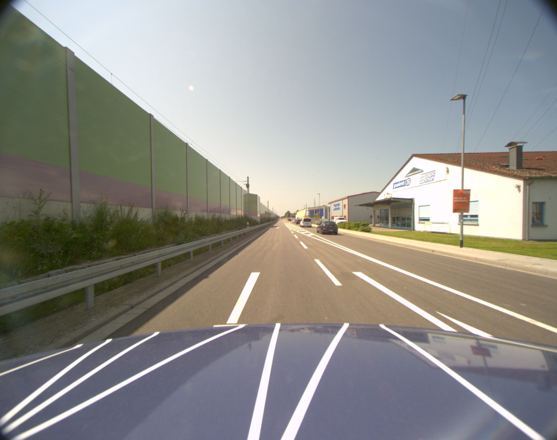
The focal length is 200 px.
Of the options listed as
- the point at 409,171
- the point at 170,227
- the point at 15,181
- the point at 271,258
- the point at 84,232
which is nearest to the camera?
the point at 15,181

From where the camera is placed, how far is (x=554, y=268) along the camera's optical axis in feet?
21.2

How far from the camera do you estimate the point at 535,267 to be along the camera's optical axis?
674 cm

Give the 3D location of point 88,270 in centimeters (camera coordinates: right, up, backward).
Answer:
(-473, -127, -500)

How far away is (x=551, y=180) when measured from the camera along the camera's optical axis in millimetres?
12454

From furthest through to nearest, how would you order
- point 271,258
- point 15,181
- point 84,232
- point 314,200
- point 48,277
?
point 314,200 > point 271,258 > point 84,232 > point 15,181 > point 48,277

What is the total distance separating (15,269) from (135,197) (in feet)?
17.0

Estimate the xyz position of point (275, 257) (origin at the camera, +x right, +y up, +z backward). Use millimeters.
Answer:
(-140, -1680, -9012)

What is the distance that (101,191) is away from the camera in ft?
23.3

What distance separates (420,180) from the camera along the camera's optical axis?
72.5ft

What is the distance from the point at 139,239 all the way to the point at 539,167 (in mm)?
26803

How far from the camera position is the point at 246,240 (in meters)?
16.4

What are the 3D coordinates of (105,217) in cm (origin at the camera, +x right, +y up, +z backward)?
(-589, 9, -687)

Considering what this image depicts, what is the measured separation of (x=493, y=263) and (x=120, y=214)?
14.3m

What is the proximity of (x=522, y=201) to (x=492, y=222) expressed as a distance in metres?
2.22

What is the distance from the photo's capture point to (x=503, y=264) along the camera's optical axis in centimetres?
721

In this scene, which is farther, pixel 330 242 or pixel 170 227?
pixel 330 242

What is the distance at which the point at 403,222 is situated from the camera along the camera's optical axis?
27.4 meters

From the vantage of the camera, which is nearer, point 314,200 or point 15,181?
point 15,181

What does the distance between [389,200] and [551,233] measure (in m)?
13.3

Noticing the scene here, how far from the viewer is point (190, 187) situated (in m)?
14.0

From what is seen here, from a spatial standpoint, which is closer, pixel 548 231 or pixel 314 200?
pixel 548 231

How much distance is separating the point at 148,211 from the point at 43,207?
13.7 feet
